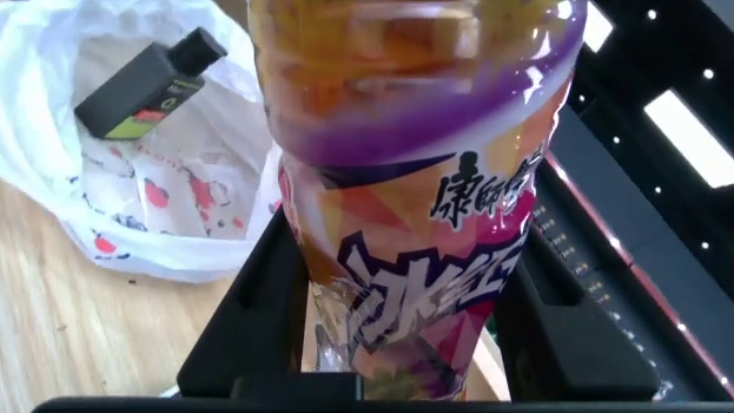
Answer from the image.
closer to camera: pixel 11,216 or pixel 124,151? Reply in plain English. Pixel 11,216 is in front.
Where along the depth axis is pixel 339,309, counting from the camera? Reply in plain English. 0.09 m or so.
Pixel 223,362 vs pixel 111,14, which is nearer the lens? Reply in plain English. Going with pixel 223,362.
Between pixel 15,247 and pixel 620,368, which is at greater depth? Reply in plain English. That would be pixel 15,247.
